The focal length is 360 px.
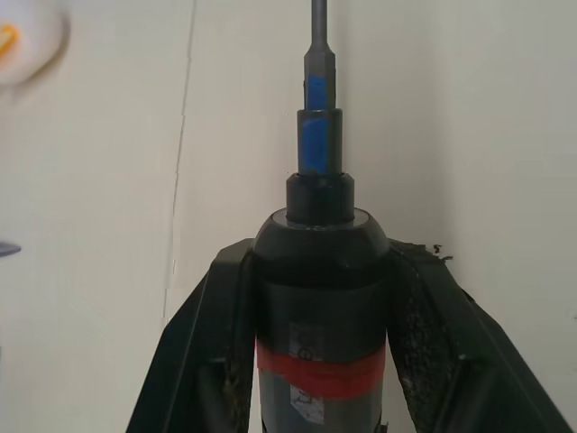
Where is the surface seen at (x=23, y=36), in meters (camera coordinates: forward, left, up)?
(0.269, 0.202, 0.139)

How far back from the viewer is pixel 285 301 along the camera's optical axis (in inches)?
3.05

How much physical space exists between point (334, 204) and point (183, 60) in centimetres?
19.5

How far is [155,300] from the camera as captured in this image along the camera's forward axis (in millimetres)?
210

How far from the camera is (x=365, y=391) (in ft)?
0.272

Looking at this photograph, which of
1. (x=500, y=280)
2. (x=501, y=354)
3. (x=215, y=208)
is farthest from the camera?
(x=215, y=208)

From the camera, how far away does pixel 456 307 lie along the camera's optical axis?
0.064 m

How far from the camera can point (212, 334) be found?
6.3cm

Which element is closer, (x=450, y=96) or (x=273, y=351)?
(x=273, y=351)

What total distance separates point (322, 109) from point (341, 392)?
64mm

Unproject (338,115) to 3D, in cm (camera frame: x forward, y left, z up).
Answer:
(7.8, -1.1, 2.3)

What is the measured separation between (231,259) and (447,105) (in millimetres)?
119

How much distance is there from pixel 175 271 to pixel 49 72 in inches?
8.97

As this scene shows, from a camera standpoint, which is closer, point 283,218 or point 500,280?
point 283,218

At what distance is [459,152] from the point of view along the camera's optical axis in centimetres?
14.5

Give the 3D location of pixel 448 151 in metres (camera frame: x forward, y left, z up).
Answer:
(0.146, -0.066, 0.028)

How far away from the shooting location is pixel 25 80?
1.036 ft

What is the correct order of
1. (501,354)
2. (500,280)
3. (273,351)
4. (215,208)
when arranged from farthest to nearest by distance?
(215,208)
(500,280)
(273,351)
(501,354)

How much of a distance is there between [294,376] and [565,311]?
10.1 centimetres

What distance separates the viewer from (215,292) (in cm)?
7.1

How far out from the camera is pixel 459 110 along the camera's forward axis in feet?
0.481

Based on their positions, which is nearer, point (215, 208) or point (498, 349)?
point (498, 349)

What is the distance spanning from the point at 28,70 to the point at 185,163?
0.199 meters
